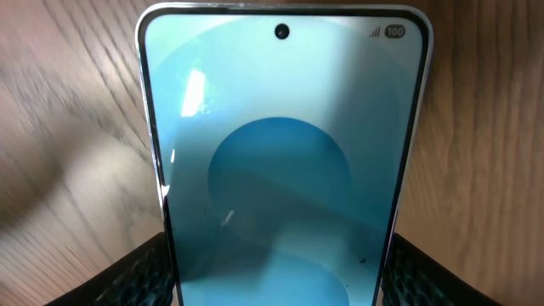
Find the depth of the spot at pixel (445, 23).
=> The camera is 164 mm from the spot at pixel (445, 23).
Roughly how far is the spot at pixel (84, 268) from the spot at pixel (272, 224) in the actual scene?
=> About 210 mm.
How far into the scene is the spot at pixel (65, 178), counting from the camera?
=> Approximately 184 mm.
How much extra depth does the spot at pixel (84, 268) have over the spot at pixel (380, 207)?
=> Estimated 133 mm.
